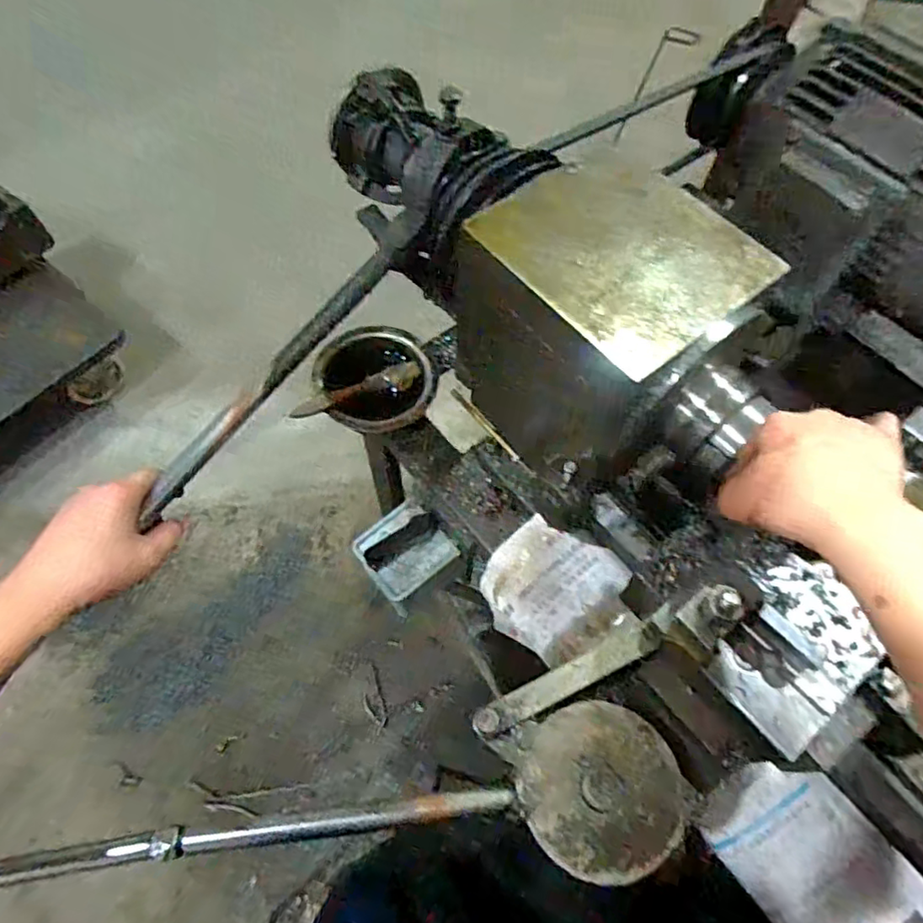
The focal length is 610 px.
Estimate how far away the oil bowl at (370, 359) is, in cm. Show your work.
Edge pixels: (311, 381), (437, 382)
Physical span across the line of sight ≈ 13.7 cm
Span in the image = √((437 - 311)² + (382 - 381)²) = 126 px
Depth = focal length · physical span / span in the image = 610 · 13.7 / 126 = 66.3 cm
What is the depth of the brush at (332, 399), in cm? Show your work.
Edge pixels: (290, 413), (421, 372)
Physical span across the line of sight ≈ 15.1 cm
Span in the image = √((421 - 290)² + (413 - 372)²) = 137 px
Depth = focal length · physical span / span in the image = 610 · 15.1 / 137 = 67.2 cm
